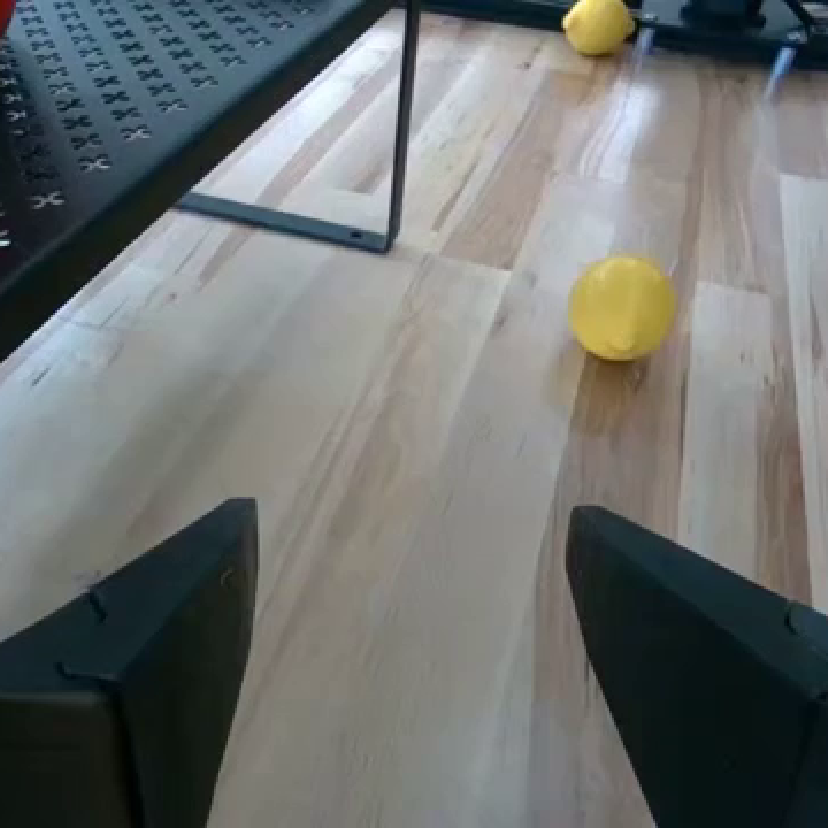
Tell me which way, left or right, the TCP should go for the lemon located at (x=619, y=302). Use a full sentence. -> To reach the lemon located at (x=619, y=302), the hand has to go right.
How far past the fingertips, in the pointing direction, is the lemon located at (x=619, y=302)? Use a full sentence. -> The remaining forward travel before the fingers are even with the lemon located at (x=619, y=302) is 21.1 cm.
